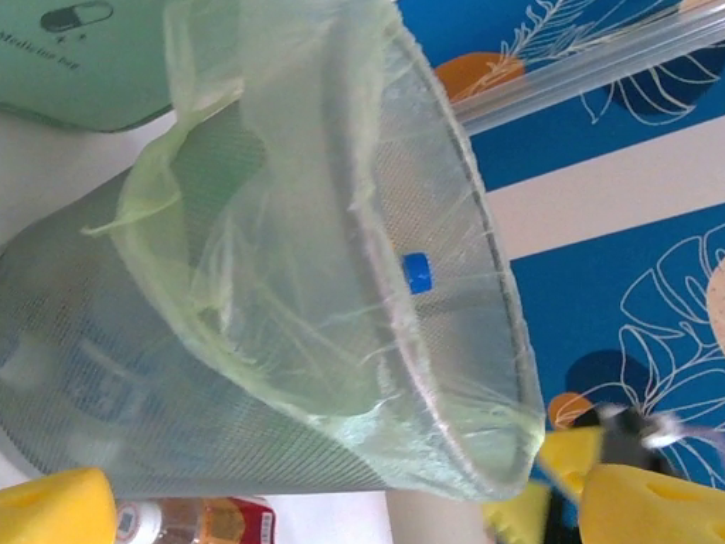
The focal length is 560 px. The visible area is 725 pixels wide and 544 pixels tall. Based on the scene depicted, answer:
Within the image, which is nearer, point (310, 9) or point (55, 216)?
point (310, 9)

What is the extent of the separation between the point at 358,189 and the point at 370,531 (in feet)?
2.061

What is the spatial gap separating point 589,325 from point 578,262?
87 millimetres

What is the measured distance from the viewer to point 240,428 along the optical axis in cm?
24.8

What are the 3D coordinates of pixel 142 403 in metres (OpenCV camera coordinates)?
(-0.109, 0.065, 0.267)

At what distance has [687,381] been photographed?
0.700m

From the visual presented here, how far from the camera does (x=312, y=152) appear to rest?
191 mm

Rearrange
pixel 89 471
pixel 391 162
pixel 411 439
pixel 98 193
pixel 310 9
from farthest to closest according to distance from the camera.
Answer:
pixel 391 162, pixel 98 193, pixel 310 9, pixel 411 439, pixel 89 471

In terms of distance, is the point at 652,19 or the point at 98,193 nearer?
the point at 98,193

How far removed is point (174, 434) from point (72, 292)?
3.52 inches

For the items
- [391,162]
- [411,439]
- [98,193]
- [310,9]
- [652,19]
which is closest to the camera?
[411,439]

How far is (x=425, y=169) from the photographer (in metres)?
0.402

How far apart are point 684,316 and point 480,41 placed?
43.5cm

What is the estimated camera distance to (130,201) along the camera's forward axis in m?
0.238

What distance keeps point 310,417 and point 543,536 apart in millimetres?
273

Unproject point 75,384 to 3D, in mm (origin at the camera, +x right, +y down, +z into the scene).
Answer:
(-150, 59, 282)

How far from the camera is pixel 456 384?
388 millimetres

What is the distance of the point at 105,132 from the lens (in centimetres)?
45.6

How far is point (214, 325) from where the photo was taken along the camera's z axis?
0.220 metres

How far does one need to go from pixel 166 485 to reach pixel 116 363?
8.5cm

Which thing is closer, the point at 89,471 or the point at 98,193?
the point at 89,471

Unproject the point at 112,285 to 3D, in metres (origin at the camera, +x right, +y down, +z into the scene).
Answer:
(-0.119, 0.006, 0.260)

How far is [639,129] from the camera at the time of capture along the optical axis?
2.545 ft
